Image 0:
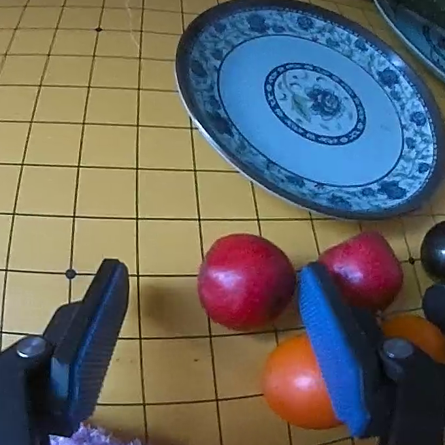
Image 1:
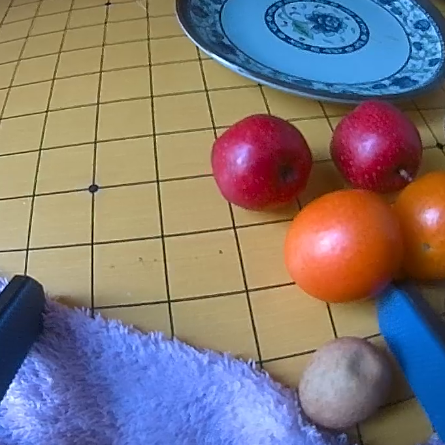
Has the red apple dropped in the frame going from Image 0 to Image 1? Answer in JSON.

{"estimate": "no"}

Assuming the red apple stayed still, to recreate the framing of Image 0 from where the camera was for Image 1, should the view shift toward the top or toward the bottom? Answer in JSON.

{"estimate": "toward the top"}

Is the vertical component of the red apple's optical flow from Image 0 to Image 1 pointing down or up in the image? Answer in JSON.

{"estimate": "up"}

